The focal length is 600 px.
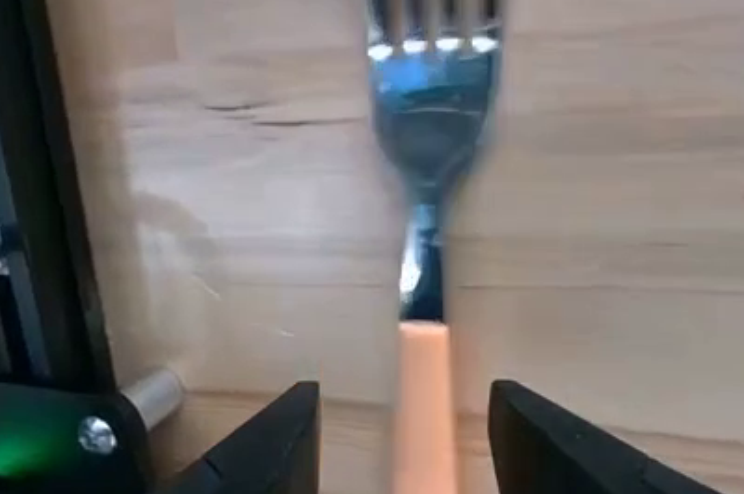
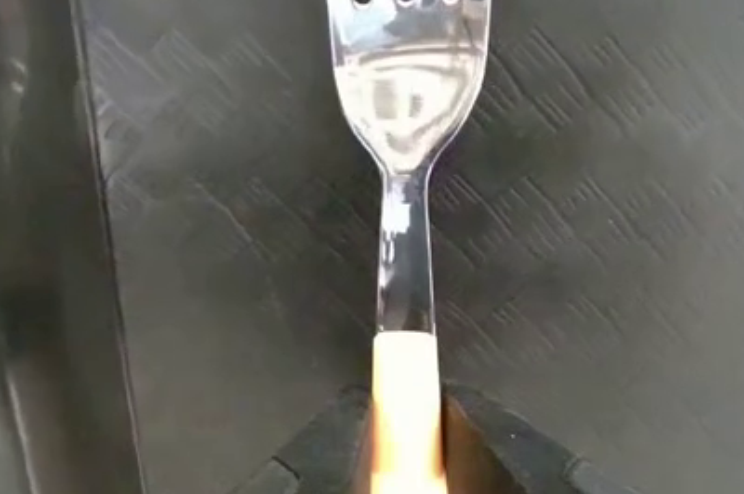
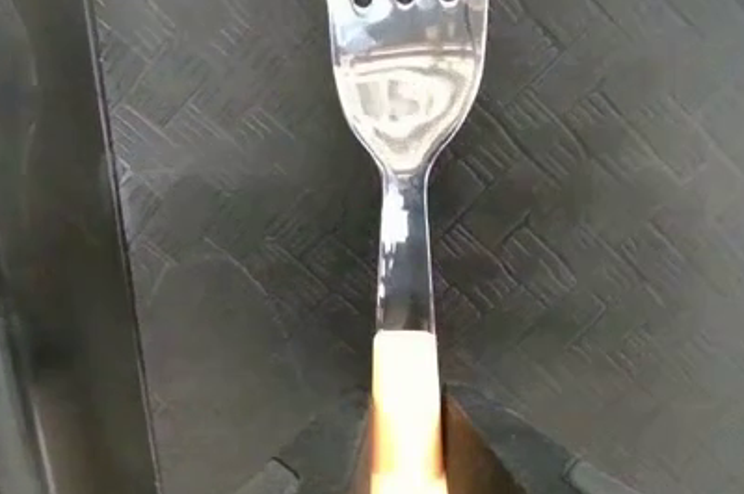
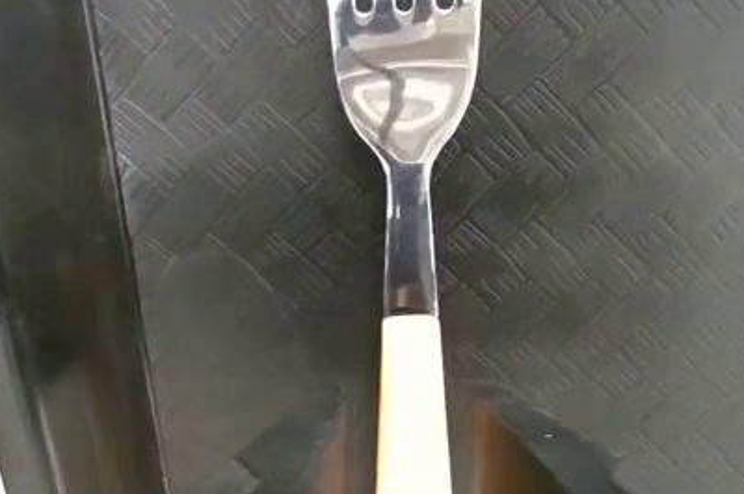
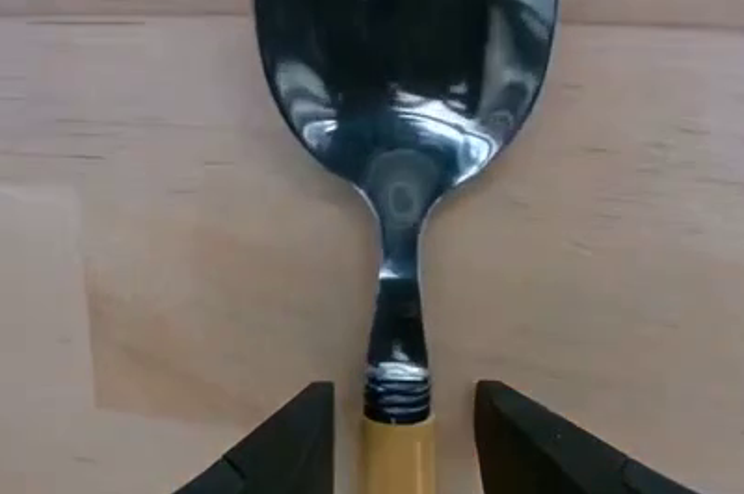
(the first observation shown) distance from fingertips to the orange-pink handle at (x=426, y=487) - 3cm
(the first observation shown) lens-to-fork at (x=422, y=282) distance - 12cm
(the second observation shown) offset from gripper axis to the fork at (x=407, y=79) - left: 0cm, up: 6cm
